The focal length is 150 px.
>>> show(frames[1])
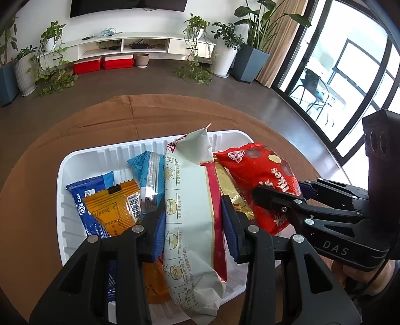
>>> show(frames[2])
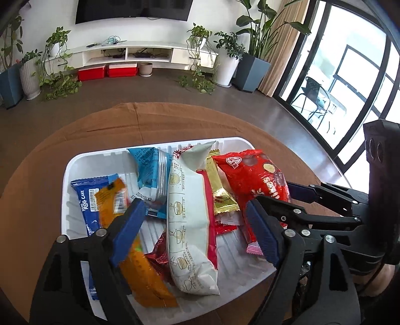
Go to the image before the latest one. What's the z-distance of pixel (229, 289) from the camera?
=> 10.3 centimeters
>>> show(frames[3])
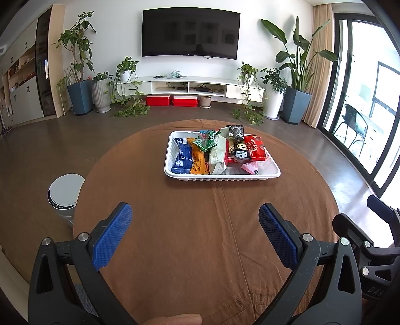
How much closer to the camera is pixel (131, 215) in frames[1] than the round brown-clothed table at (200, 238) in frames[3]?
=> 15.1 centimeters
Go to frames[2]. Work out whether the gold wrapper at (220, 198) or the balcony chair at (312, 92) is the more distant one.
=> the balcony chair
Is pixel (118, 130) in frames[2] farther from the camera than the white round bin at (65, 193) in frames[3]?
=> no
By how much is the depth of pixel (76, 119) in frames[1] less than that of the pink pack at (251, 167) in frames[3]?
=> 15.0 centimeters
